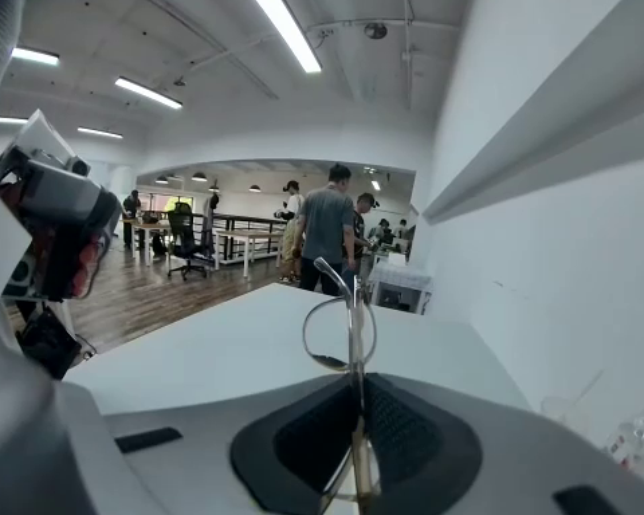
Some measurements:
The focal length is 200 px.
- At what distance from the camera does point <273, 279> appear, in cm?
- 371.8 centimetres
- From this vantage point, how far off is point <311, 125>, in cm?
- 324.4 centimetres
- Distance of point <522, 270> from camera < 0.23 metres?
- no
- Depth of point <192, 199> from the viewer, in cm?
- 606.1 centimetres
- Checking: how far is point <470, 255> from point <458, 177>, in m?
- 0.456 metres
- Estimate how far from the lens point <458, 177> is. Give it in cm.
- 94.9 centimetres
